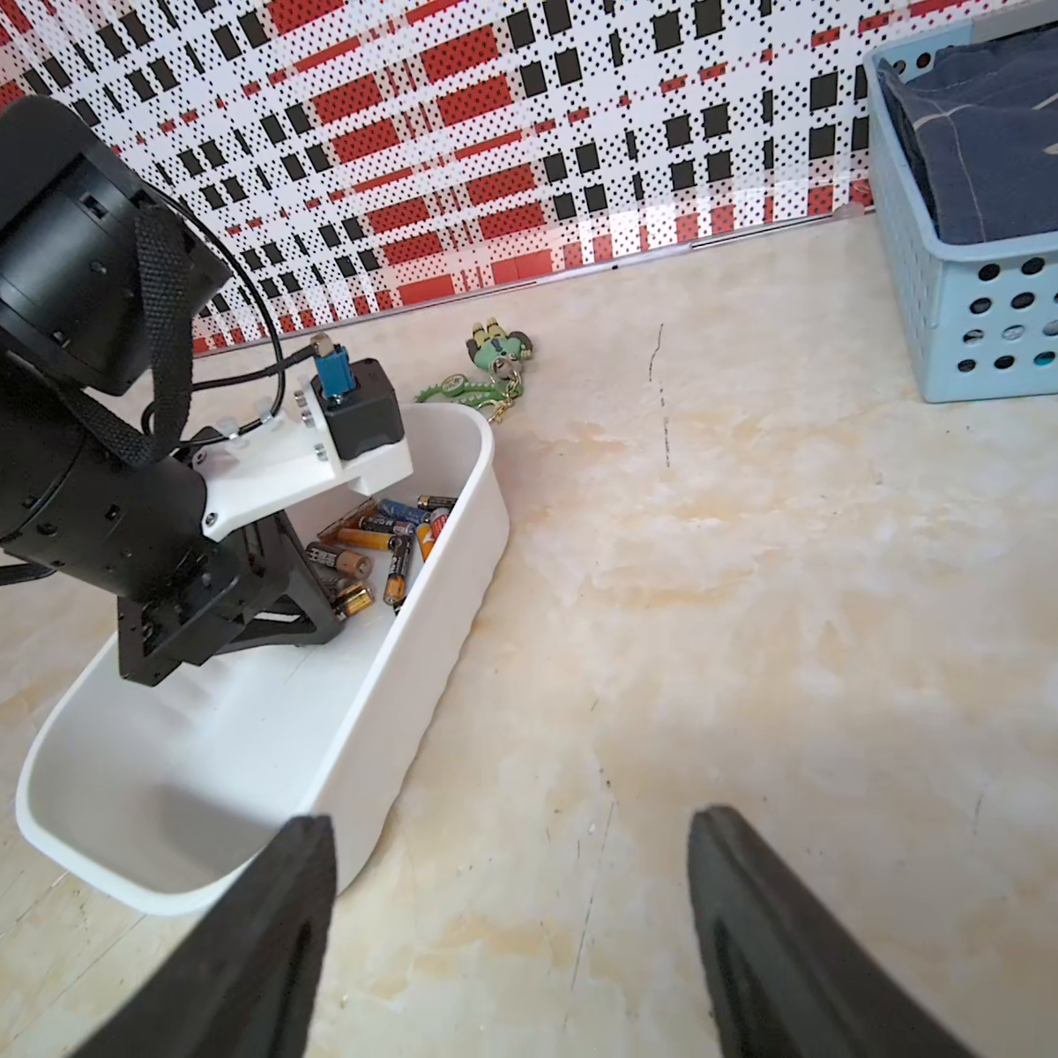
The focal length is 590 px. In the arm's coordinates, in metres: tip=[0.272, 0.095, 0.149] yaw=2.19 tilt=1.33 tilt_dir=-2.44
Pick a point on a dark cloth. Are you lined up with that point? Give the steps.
Dark cloth: pixel (1024, 156)
Spot straight below the gripper: (646, 1047)
Error right in the image ≈ 0.240 m
Error up in the image ≈ 0.273 m
Image right, in the arm's axes = (cos(yaw), sin(yaw)) = (cos(2.19), sin(2.19)) = (-0.580, 0.814)
Image up, in the arm's axes = (-sin(yaw), cos(yaw)) = (-0.814, -0.580)
Move = error right · image right + error up · image up = 0.240 · (-0.580, 0.814) + 0.273 · (-0.814, -0.580) = (-0.361, 0.037) m
New position = tip + move = (0.272, 0.095) + (-0.361, 0.037) = (-0.089, 0.132) m
Length of the move = √((-0.361)² + 0.037²) = 0.363 m
Lined up (within 0.02 m)? 0.363 ≥ 0.02, so no
